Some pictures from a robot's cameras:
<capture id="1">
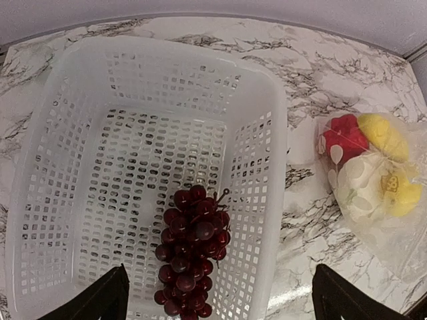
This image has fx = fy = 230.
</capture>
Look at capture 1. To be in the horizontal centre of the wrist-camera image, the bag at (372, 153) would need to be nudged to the left.
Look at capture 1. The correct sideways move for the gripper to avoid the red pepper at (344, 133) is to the left.
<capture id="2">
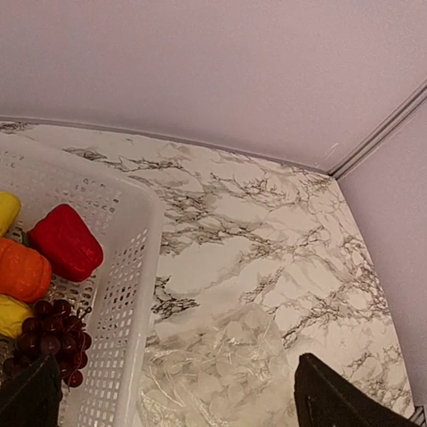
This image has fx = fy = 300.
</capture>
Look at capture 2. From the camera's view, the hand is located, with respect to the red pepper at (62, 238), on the right.
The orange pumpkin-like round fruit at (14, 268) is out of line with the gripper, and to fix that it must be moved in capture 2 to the right.
